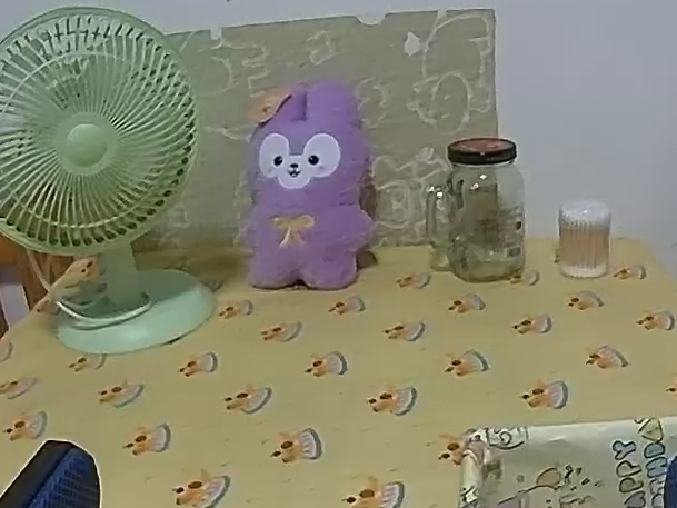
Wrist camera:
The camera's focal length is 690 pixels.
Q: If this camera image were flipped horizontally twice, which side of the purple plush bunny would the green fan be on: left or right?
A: left
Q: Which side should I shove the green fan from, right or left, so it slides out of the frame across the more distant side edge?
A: left
